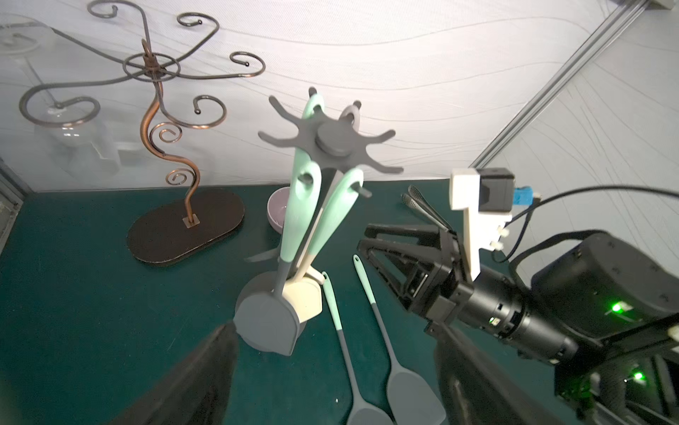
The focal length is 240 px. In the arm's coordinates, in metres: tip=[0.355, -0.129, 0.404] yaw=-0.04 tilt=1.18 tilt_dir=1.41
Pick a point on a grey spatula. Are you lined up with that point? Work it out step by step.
Grey spatula: at (413, 402)
Where the gripper would land if it went straight down: (267, 396)
Error right in the picture ≈ 0.252 m
Error up in the picture ≈ -0.005 m
Picture right, in the arm's axes = (cos(yaw), sin(yaw)) = (cos(-0.04), sin(-0.04)) = (0.999, -0.040)
Picture up, in the arm's axes = (-sin(yaw), cos(yaw)) = (0.040, 0.999)
Move = error right · picture right + error up · picture up = 0.252 · (0.999, -0.040) + (-0.005) · (0.040, 0.999) = (0.252, -0.015) m
New position = tip + move = (0.355, -0.129) + (0.252, -0.015) = (0.607, -0.144) m
Length of the move = √(0.252² + (-0.015)²) = 0.252 m
Lined up (within 0.02 m)? 0.252 ≥ 0.02, so no
